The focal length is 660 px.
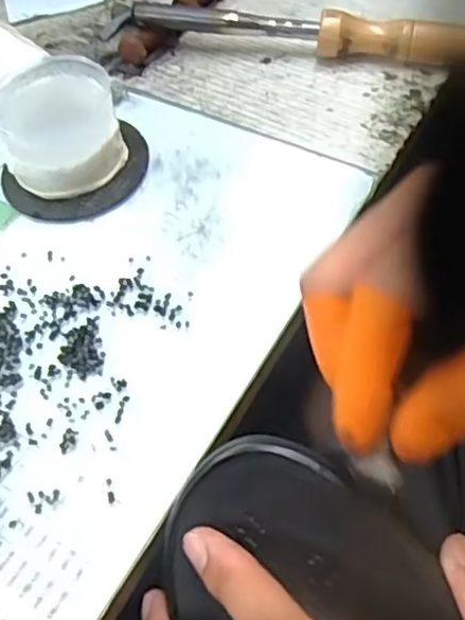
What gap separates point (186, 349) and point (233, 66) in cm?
22.1

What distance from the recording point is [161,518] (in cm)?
26.4

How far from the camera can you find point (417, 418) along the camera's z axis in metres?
0.21

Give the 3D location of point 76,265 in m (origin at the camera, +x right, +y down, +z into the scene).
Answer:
(-0.078, -0.023, 0.329)

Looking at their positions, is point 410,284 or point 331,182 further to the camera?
point 331,182

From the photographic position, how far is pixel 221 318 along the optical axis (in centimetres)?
30.8

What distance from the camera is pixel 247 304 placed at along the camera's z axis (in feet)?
1.02

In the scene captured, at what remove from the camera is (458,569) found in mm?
233

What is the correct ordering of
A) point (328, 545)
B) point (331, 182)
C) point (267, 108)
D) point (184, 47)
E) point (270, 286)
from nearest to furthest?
point (328, 545) → point (270, 286) → point (331, 182) → point (267, 108) → point (184, 47)

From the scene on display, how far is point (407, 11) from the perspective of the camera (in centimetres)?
45.3

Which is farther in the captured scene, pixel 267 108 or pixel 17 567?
pixel 267 108

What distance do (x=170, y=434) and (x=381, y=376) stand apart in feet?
0.34

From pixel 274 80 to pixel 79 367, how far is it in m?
0.23

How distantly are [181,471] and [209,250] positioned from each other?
0.362 feet

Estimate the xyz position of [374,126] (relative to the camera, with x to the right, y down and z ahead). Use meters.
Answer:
(0.086, -0.111, 0.387)

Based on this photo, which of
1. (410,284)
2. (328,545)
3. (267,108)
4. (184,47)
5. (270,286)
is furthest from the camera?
(184,47)

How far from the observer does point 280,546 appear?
257 millimetres

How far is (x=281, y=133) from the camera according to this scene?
0.39 meters

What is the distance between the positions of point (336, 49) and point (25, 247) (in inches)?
9.05

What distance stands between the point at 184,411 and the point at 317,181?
0.483 ft

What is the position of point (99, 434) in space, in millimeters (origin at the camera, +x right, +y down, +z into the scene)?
(-55, 50, 281)

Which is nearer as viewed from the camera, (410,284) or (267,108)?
(410,284)

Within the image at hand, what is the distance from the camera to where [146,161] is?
14.55 inches
